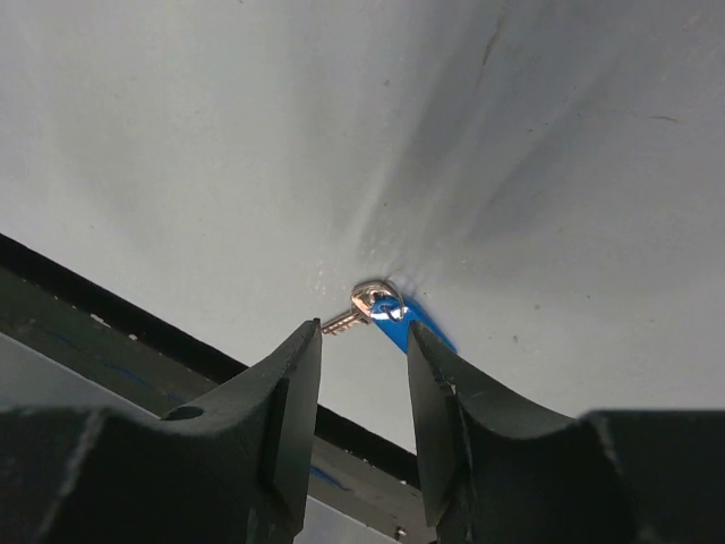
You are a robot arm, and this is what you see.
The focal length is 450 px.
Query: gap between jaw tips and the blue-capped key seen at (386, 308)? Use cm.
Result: 3.4
